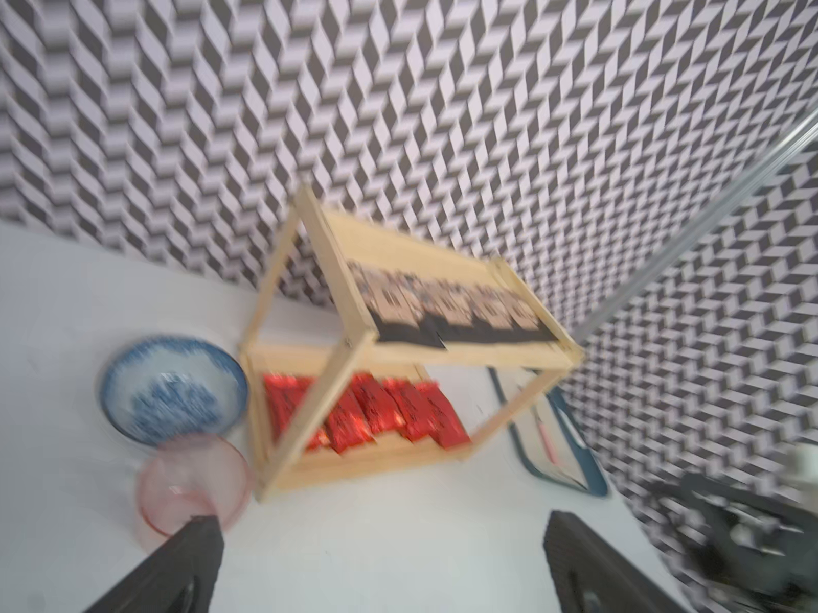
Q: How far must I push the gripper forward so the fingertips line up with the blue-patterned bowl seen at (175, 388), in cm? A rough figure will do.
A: 23
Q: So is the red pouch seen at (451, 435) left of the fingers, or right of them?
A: right
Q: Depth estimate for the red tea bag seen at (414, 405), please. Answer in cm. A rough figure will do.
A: 48
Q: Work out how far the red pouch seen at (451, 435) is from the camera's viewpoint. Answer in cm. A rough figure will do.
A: 49
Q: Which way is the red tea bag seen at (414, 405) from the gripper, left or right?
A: right
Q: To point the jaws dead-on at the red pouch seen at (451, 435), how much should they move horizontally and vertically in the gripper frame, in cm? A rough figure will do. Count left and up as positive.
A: [-12, -26]
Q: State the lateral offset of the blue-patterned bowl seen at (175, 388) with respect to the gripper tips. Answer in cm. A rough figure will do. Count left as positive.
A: 20
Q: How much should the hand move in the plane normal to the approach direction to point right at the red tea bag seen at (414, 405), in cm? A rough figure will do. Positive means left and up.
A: [-7, -22]
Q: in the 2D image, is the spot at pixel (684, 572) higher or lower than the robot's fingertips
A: lower
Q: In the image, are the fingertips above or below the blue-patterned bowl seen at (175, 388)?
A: below
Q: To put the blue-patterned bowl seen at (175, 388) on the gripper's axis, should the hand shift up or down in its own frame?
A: down
